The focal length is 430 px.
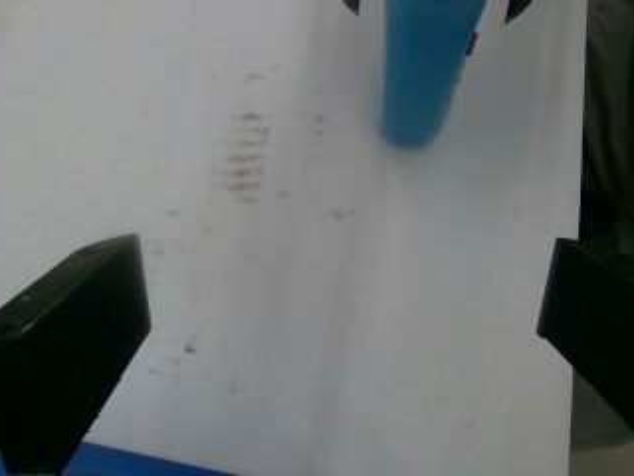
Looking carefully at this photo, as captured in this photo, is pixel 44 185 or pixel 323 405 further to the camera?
pixel 44 185

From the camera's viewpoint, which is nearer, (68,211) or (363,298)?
(363,298)

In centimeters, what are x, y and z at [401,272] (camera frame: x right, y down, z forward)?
(5.8, 2.4, 30.0)

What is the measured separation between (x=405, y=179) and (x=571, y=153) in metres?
0.11

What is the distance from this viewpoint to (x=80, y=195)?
0.34 metres

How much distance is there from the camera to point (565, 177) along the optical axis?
299mm

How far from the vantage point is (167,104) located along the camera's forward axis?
0.34m

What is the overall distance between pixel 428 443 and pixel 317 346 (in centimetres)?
9.4

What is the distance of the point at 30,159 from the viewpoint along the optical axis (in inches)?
13.57

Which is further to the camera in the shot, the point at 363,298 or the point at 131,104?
the point at 131,104

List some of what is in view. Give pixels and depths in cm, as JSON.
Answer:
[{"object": "bottle", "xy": [422, 68], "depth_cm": 21.4}]

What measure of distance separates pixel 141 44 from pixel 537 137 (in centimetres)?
31.7

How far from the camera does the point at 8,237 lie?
336 mm

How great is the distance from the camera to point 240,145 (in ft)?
1.07

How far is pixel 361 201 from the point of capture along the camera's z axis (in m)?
0.31

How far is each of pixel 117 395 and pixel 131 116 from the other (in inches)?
8.51

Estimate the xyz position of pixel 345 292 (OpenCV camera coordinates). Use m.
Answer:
(0.020, 0.038, 0.301)

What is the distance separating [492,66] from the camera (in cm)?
31.7
